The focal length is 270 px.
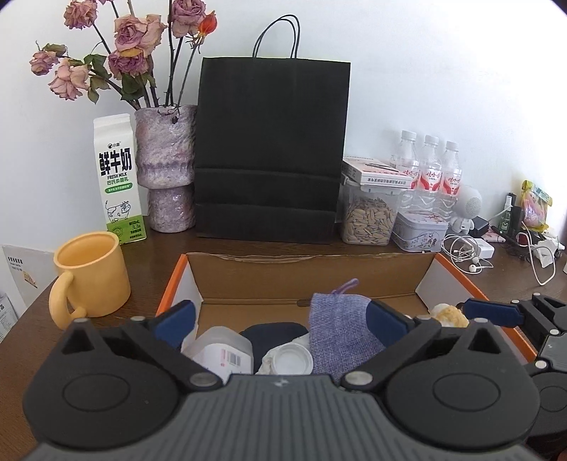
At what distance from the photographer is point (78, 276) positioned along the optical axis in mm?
227

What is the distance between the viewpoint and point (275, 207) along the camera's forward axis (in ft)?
1.513

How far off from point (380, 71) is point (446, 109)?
0.612 feet

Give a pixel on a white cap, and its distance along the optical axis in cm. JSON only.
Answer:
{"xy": [292, 360], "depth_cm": 17.4}

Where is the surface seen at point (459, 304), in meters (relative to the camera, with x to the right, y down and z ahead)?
(0.214, 0.082, 0.261)

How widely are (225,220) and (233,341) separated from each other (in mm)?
312

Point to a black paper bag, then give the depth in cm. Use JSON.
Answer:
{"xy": [271, 149], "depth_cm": 42.2}

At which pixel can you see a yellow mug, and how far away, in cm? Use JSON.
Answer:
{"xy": [90, 273], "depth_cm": 23.7}

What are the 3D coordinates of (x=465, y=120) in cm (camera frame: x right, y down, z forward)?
(44.6, -28.5, 48.4)

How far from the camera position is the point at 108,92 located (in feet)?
1.471

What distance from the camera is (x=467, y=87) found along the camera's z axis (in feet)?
1.473

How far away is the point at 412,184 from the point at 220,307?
44.7 cm

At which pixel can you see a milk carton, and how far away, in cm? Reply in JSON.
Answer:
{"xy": [119, 179], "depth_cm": 38.1}

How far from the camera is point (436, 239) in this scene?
18.41 inches

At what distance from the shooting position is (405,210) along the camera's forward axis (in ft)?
1.671

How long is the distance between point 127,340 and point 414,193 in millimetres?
570

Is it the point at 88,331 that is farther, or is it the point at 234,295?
the point at 234,295

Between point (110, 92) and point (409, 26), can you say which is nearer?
point (409, 26)

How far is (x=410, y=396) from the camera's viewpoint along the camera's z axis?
4.8cm

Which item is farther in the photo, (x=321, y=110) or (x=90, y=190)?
(x=90, y=190)

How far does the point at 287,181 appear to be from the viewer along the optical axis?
0.442 metres

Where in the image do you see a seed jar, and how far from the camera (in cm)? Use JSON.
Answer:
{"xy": [369, 216], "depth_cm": 46.0}

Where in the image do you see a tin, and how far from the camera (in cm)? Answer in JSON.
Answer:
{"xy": [418, 231], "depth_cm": 45.7}
